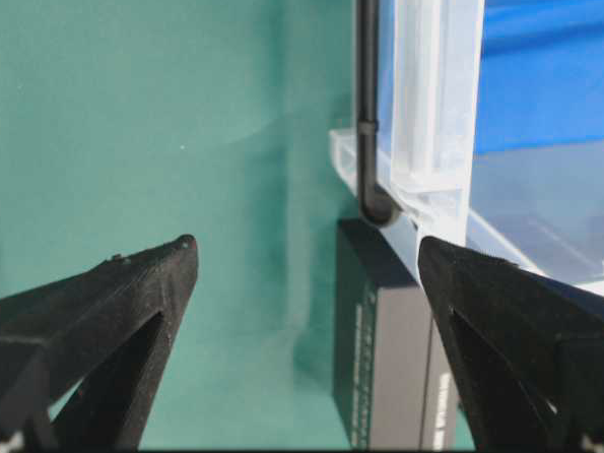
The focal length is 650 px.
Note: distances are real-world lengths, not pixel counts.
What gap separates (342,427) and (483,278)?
1.274 feet

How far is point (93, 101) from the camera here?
346 mm

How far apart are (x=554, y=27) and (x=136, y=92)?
23.7 cm

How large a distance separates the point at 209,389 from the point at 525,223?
0.23 metres

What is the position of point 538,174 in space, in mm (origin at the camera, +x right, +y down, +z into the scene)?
(147, -33, 403)

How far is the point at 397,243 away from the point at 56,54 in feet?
0.65

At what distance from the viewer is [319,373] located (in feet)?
1.50

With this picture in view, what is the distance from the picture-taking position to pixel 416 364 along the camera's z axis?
1.174ft

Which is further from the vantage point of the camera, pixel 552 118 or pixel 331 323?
pixel 331 323

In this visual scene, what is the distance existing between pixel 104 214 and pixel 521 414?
296 millimetres

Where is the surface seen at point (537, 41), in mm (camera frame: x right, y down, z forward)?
(134, -105, 368)

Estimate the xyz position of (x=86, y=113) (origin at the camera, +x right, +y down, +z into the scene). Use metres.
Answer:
(-0.116, -0.061, 0.348)

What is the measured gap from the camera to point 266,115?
1.216ft

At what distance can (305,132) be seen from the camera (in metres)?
0.38

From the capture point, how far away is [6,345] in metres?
0.09

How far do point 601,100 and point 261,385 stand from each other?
28.7 cm

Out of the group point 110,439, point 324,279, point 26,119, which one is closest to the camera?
point 110,439

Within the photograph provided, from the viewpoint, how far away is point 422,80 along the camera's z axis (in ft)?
0.71

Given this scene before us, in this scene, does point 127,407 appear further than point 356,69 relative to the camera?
No

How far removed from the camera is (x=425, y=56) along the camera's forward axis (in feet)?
0.70

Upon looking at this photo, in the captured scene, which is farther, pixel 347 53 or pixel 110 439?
pixel 347 53

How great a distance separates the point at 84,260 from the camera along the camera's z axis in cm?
38.1

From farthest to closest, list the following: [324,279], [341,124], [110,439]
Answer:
[324,279] → [341,124] → [110,439]
